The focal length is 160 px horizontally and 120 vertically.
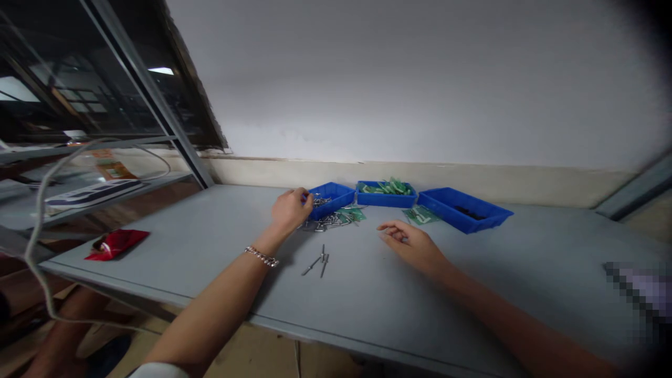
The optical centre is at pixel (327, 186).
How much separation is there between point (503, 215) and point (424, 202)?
139 millimetres

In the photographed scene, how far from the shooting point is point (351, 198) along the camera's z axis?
43.3 cm

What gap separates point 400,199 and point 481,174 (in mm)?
223

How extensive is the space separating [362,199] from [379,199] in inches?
1.71

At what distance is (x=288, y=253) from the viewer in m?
0.289

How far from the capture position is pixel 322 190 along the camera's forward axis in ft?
1.521

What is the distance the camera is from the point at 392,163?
1.460 feet

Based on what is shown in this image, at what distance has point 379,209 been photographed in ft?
1.354

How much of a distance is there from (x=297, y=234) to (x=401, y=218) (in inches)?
9.65

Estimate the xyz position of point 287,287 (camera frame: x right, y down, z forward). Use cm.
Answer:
(-5.8, 19.7, 23.7)

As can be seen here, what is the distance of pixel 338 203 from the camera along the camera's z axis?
1.334 feet

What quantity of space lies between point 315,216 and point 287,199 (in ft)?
0.350

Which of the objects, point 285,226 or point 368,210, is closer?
point 285,226

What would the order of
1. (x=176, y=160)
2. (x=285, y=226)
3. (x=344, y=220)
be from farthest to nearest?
(x=176, y=160) → (x=344, y=220) → (x=285, y=226)

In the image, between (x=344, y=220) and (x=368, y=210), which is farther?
(x=368, y=210)

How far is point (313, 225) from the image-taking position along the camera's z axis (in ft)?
1.184

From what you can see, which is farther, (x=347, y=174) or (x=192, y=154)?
(x=192, y=154)

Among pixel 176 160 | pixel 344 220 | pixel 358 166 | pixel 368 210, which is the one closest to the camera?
pixel 344 220

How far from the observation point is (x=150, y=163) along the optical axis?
2.179 ft

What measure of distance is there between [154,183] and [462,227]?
0.832 metres

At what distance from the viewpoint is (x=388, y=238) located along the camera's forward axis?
25.2cm

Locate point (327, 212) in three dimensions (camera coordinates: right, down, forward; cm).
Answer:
(0.1, 8.7, 38.9)

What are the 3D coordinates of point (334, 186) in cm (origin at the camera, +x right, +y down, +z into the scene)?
(2.2, 0.5, 47.4)
